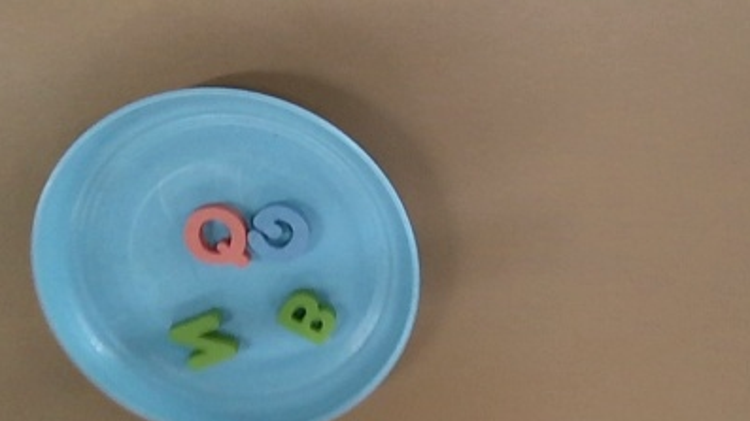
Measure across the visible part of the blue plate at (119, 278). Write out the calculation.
True size ≈ 19.6 cm
Edge pixels: (33, 264), (416, 264)
Size in the image = 416 - 33 = 383 px
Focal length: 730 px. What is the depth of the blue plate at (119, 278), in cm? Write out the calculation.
Distance = focal length · true size / size in the image = 730 · 19.6 / 383 = 37.4 cm
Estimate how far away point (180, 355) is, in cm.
41.5
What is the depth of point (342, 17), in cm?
35.8
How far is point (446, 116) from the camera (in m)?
0.379
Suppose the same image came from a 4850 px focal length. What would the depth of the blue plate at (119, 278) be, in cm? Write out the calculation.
Distance = focal length · true size / size in the image = 4850 · 19.6 / 383 = 248.2 cm
